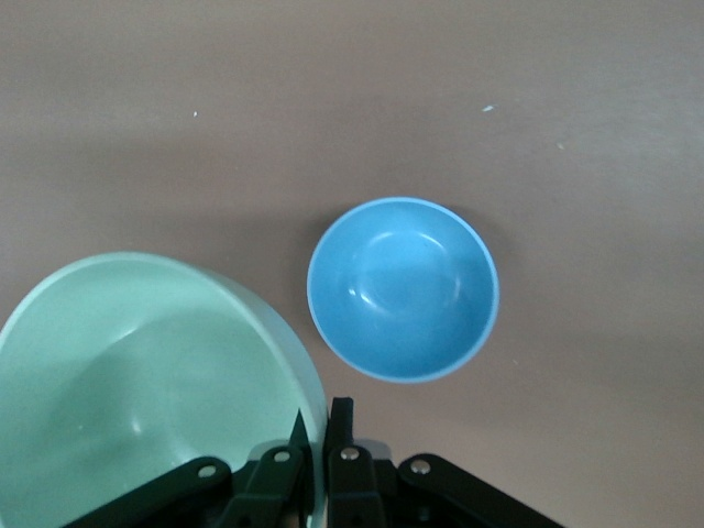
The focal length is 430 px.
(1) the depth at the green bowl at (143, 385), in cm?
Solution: 17.8 cm
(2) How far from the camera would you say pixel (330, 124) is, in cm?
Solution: 34.0 cm
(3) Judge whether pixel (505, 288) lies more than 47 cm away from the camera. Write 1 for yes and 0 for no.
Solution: 0
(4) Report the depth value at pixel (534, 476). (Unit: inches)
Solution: 14.0 in
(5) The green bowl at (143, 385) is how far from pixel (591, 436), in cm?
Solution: 33.5 cm
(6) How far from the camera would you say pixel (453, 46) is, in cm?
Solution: 31.0 cm
